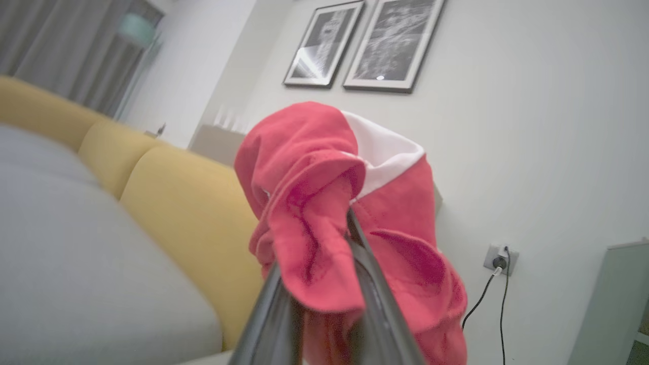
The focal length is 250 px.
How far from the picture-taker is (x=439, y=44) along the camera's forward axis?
1.193 meters

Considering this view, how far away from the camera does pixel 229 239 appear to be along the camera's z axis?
0.721 m

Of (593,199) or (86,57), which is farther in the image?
(86,57)

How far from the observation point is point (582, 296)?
71.4cm

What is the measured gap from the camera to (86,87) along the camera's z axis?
8.168 feet

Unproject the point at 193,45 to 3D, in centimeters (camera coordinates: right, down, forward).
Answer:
(-110.5, -125.5, 205.6)

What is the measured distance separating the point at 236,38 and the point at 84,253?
1.665 metres

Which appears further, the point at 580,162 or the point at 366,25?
the point at 366,25

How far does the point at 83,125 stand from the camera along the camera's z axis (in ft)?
6.219

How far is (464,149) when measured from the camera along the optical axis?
3.311 ft

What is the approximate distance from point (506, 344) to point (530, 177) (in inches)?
22.68

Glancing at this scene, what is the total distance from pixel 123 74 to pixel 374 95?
3012mm

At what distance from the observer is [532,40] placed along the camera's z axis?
3.218 ft

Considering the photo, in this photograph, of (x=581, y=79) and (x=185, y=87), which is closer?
(x=581, y=79)

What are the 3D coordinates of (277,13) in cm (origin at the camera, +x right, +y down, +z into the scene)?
(-35.2, -134.3, 181.5)

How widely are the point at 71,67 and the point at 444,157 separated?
3.510 meters

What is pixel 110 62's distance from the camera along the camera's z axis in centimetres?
258.1
